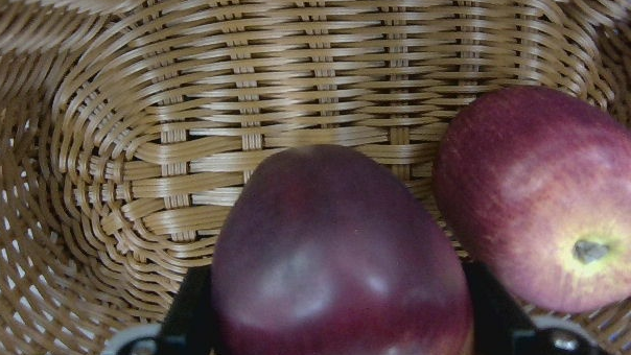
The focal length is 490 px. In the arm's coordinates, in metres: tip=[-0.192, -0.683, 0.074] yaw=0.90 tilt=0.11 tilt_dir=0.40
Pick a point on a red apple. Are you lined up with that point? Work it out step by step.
Red apple: pixel (532, 169)
Going straight down, the gripper lands at: (334, 282)
Error right in the picture ~ 0.067 m
Error up in the picture ~ 0.035 m
Picture right, in the arm's axes = (cos(yaw), sin(yaw)) = (cos(0.90), sin(0.90)) = (0.622, 0.783)
Picture up, in the arm's axes = (-sin(yaw), cos(yaw)) = (-0.783, 0.622)
Move = error right * picture right + error up * picture up = 0.067 * (0.622, 0.783) + 0.035 * (-0.783, 0.622) = (0.014, 0.074) m
Target = tip + move = (-0.192, -0.683) + (0.014, 0.074) = (-0.178, -0.609) m
Length of the move = sqrt(0.014**2 + 0.074**2) = 0.075 m
Lined up (within 0.02 m)? 0.075 >= 0.02, so no
